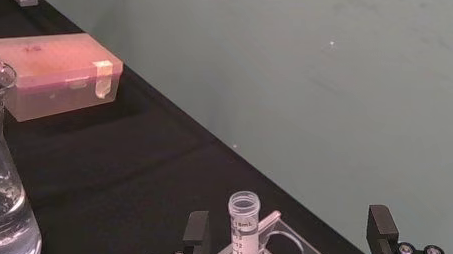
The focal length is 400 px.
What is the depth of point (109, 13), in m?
1.156
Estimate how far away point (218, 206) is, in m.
0.389
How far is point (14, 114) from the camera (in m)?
0.399
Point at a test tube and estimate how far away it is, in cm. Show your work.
Pixel: (244, 238)
Endpoints: (231, 242), (258, 242)
Size in the image = 258 - 231 = 27 px
Actual size ≈ 1.6 cm
Depth = focal length * actual size / size in the image = 400 * 1.6 / 27 = 23.7 cm
